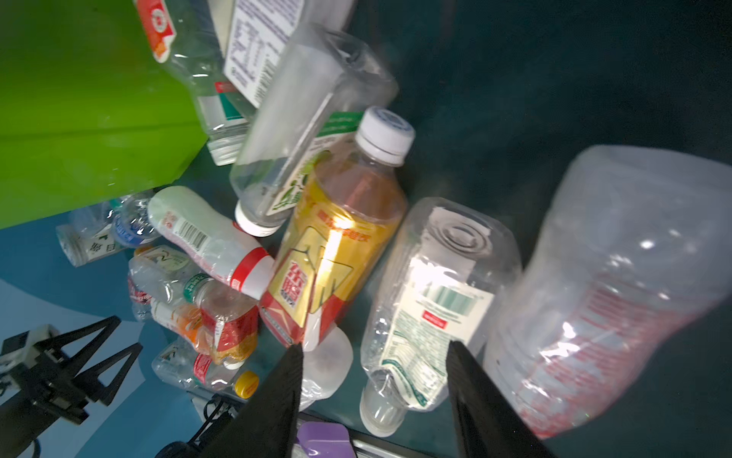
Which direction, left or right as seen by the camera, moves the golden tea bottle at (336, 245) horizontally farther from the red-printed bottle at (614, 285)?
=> Left.
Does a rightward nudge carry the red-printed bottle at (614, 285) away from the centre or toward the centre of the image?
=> Away from the centre.
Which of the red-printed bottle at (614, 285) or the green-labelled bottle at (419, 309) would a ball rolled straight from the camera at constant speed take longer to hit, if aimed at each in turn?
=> The green-labelled bottle.
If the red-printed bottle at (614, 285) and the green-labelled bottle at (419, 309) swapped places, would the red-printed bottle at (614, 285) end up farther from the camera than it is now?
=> Yes.
